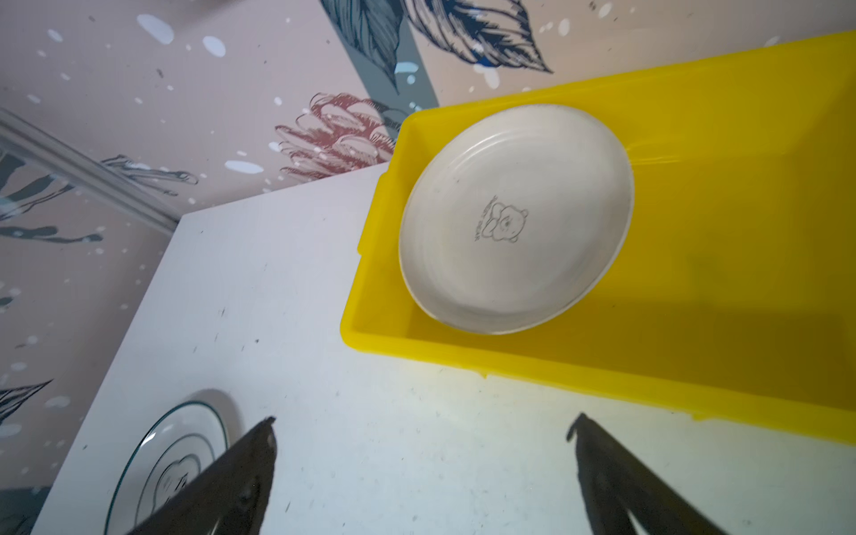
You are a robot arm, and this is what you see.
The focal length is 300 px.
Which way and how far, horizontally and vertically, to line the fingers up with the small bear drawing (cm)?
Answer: 8.0 centimetres to the right, 0.2 centimetres up.
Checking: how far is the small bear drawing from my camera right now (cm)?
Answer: Approx. 26.4 centimetres.
